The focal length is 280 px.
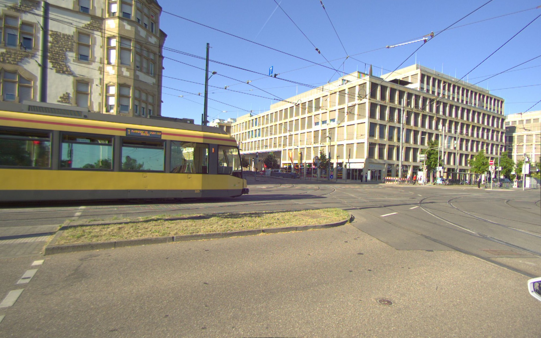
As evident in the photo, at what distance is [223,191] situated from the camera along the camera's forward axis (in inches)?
490

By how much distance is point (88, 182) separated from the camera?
9790mm

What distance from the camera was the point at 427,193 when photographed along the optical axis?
2138cm

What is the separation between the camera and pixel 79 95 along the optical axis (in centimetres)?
2160

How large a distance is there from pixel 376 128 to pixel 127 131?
169 ft

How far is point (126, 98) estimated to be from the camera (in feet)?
73.3

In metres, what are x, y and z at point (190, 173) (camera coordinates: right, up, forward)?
(-3.44, -0.09, 11.60)

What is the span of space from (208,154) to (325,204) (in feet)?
21.3

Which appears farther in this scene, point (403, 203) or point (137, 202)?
point (403, 203)

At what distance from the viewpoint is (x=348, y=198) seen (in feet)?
51.0

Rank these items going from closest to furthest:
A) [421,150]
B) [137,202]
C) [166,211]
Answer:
[166,211]
[137,202]
[421,150]

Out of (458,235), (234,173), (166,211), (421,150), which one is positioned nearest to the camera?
(458,235)

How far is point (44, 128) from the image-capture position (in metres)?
9.20

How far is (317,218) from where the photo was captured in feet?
25.7

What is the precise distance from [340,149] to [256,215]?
53.4m

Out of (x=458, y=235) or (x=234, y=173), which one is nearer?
(x=458, y=235)

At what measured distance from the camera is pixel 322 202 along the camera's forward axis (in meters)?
12.7

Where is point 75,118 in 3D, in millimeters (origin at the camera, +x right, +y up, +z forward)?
(-6868, 1755, 9641)

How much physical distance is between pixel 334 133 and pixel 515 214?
1997 inches

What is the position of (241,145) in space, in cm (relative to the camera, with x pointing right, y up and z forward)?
(-148, 115, 1309)

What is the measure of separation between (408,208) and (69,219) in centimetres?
1185

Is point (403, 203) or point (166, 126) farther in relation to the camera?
point (403, 203)

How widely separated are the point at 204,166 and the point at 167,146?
336 centimetres
